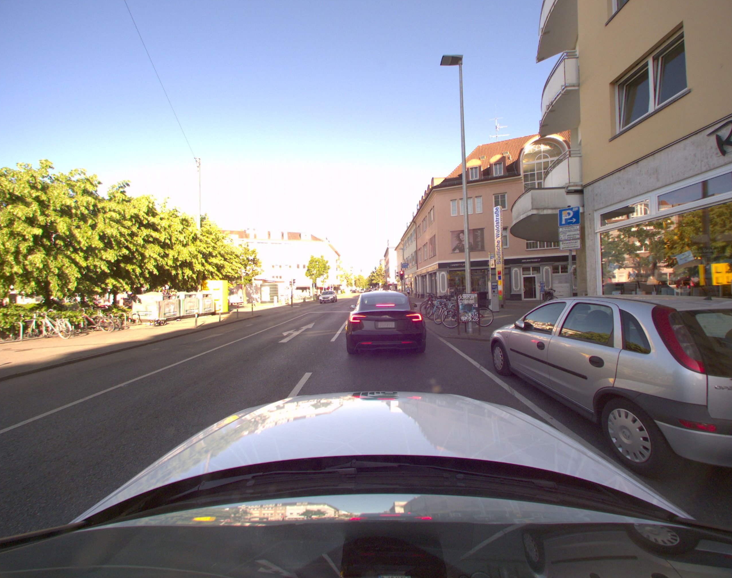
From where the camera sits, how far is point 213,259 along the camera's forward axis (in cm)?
1981

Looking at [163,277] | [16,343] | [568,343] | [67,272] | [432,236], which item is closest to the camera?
[568,343]

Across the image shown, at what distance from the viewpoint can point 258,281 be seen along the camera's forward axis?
43.2 meters

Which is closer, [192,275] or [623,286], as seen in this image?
[623,286]

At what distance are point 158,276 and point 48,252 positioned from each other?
6019mm

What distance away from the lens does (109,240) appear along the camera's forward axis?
42.5 ft

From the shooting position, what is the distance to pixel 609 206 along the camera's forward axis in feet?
24.8

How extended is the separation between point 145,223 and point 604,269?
779 inches

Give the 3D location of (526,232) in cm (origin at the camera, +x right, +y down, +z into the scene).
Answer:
(692, -242, 1176)

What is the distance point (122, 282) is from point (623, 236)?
19.8 metres

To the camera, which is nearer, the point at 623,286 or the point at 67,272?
the point at 623,286

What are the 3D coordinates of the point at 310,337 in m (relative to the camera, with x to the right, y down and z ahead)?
(-1.78, 1.54, 8.89)

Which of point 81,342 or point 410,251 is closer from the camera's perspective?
point 81,342

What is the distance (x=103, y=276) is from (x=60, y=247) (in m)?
1.86

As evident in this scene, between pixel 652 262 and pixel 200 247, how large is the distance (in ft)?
72.5

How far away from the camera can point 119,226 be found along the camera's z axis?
12.9m

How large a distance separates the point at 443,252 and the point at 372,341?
22.9m

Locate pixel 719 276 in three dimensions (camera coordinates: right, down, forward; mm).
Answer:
(6879, -241, 5234)

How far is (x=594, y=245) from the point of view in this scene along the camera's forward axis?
8.09 m

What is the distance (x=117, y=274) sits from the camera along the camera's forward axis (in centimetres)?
1414

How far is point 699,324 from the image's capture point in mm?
2085

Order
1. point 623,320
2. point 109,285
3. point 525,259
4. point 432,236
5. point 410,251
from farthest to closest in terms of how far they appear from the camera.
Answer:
point 410,251 → point 432,236 → point 525,259 → point 109,285 → point 623,320

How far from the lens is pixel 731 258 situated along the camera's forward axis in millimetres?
5298
